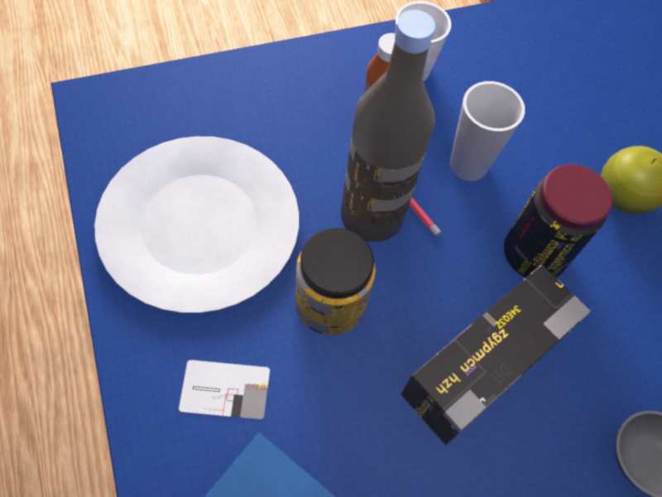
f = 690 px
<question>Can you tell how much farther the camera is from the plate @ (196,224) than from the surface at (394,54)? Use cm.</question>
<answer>21.9</answer>
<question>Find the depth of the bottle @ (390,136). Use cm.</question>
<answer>62.1</answer>
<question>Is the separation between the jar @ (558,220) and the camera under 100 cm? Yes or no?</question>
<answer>Yes.</answer>
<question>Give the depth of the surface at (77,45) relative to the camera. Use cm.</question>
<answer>181.3</answer>
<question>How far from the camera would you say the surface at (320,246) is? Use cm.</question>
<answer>66.3</answer>
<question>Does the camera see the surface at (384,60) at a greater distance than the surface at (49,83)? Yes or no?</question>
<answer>No.</answer>
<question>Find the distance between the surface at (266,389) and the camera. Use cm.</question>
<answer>70.7</answer>
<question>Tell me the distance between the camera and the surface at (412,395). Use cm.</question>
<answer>68.4</answer>
